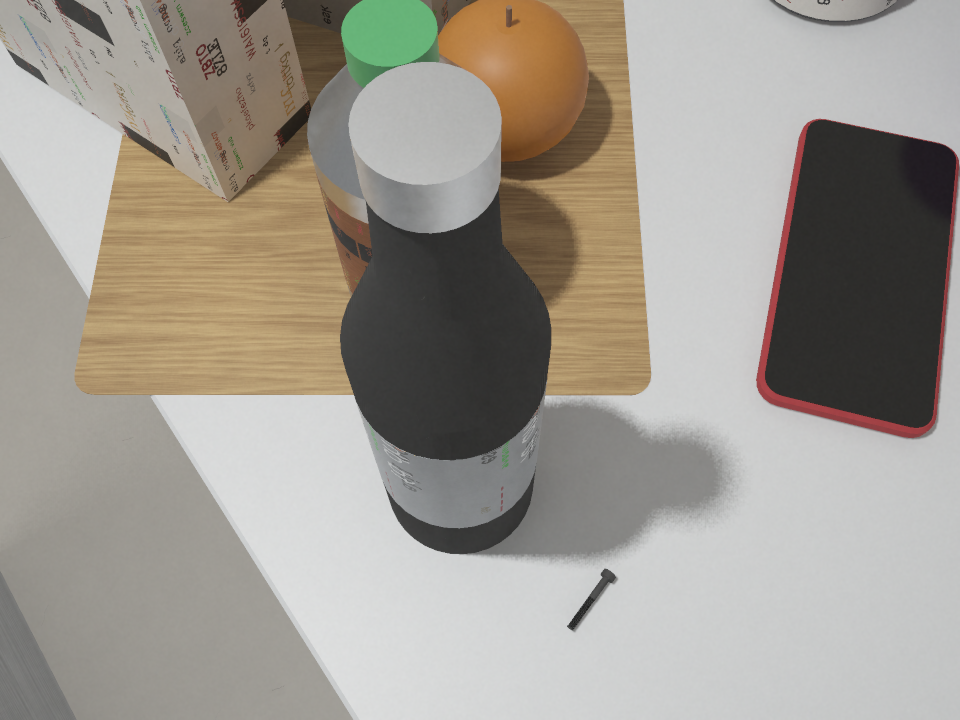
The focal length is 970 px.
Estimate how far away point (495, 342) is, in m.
0.244
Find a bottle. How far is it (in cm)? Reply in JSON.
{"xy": [443, 313], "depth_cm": 22.9}
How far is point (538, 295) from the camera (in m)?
0.270
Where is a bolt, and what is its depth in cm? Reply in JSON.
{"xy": [592, 597], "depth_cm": 37.4}
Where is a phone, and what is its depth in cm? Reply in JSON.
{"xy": [862, 279], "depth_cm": 42.8}
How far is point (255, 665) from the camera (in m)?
1.001
